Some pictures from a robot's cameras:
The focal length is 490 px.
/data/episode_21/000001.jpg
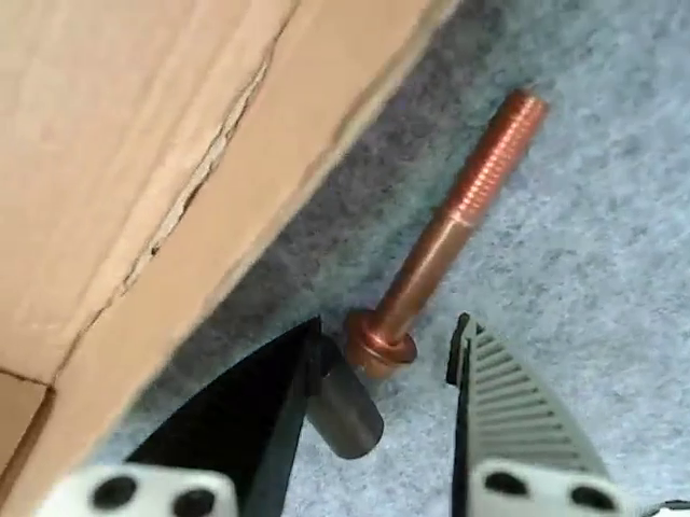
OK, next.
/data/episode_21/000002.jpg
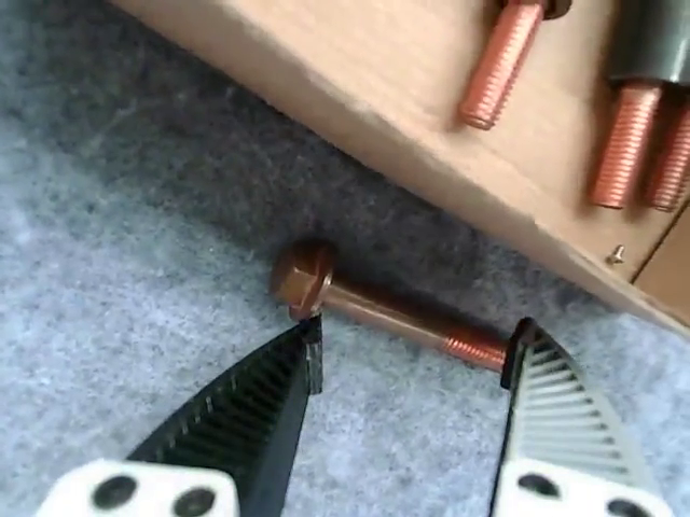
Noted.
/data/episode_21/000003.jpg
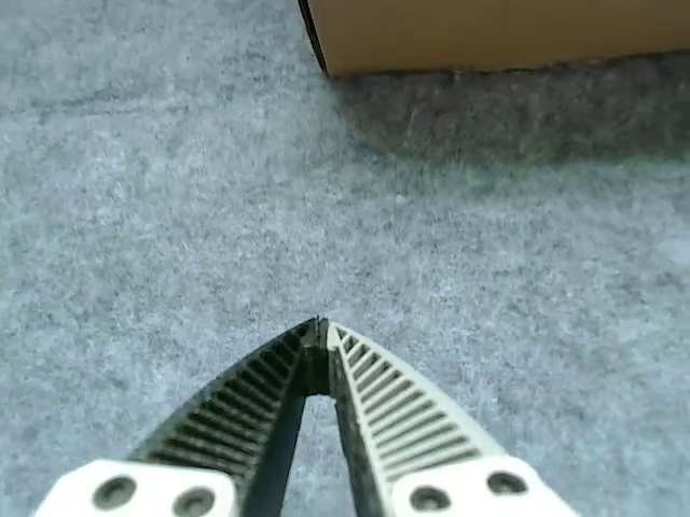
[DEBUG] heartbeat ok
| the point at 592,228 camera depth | 16.4 centimetres. |
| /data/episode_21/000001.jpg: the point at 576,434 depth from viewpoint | 8.7 centimetres. |
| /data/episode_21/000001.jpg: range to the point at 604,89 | 9.9 centimetres. |
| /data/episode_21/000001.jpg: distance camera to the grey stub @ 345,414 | 13.0 centimetres. |
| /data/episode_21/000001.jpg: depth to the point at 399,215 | 11.1 centimetres. |
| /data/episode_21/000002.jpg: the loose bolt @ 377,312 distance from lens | 11.7 centimetres. |
